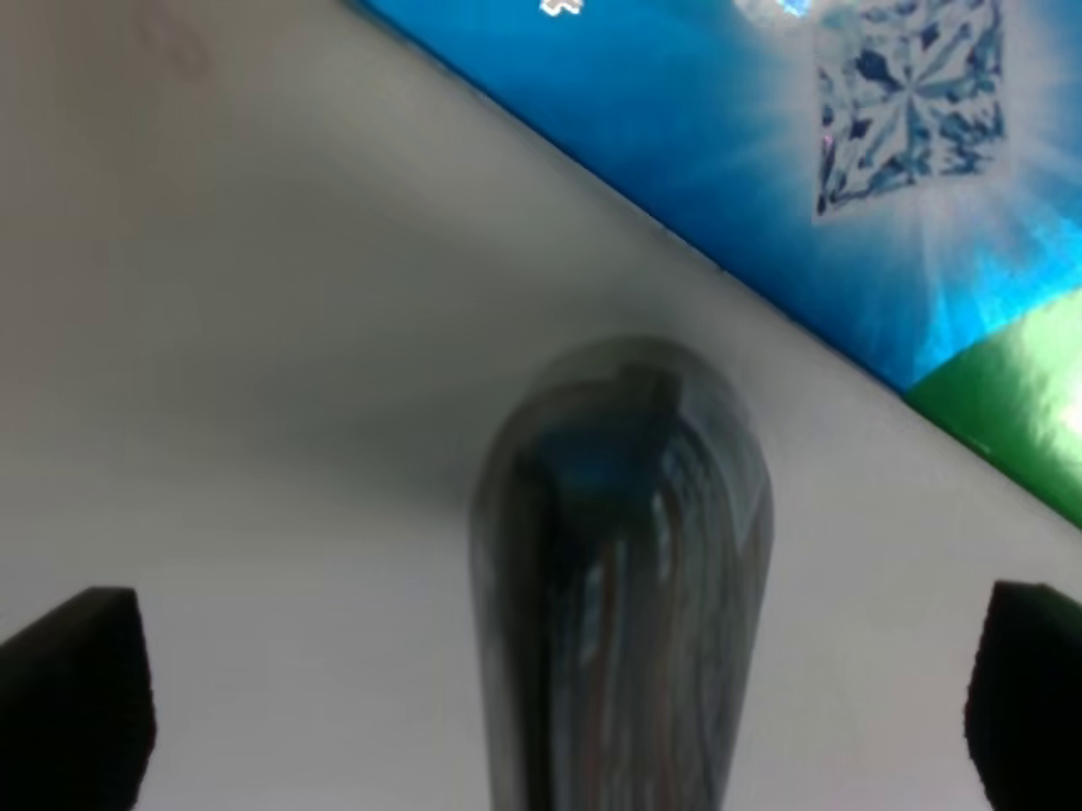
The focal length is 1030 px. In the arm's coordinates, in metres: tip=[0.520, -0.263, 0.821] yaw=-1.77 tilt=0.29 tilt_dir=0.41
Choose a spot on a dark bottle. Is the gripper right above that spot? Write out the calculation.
Dark bottle: at (621, 553)
Where the gripper would land: (614, 498)
Error right in the image ≈ 0.009 m
Error up in the image ≈ 0.023 m, after correcting for the viewing angle (in raw pixels, the point is below the landing spot)
Image right, in the arm's axes = (cos(yaw), sin(yaw)) = (cos(-1.77), sin(-1.77)) = (-0.198, -0.980)
Image up, in the arm's axes = (-sin(yaw), cos(yaw)) = (0.980, -0.198)
Move = error right × image right + error up × image up = 0.009 × (-0.198, -0.980) + 0.023 × (0.980, -0.198) = (0.021, -0.013) m
Target = tip + move = (0.520, -0.263) + (0.021, -0.013) = (0.541, -0.276) m
Distance to move = √(0.021² + (-0.013)²) = 0.025 m
Lined up (within 0.02 m)? 0.025 ≥ 0.02, so no
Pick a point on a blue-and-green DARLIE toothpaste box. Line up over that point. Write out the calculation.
Blue-and-green DARLIE toothpaste box: at (869, 156)
Where the gripper would land: (614, 498)
Error right in the image ≈ 0.036 m
Error up in the image ≈ 0.060 m
Image right, in the arm's axes = (cos(yaw), sin(yaw)) = (cos(-1.77), sin(-1.77)) = (-0.198, -0.980)
Image up, in the arm's axes = (-sin(yaw), cos(yaw)) = (0.980, -0.198)
Move = error right × image right + error up × image up = 0.036 × (-0.198, -0.980) + 0.060 × (0.980, -0.198) = (0.052, -0.047) m
Target = tip + move = (0.520, -0.263) + (0.052, -0.047) = (0.572, -0.310) m
Distance to move = √(0.052² + (-0.047)²) = 0.070 m
Already lined up (within 0.02 m)? 0.070 ≥ 0.02, so no
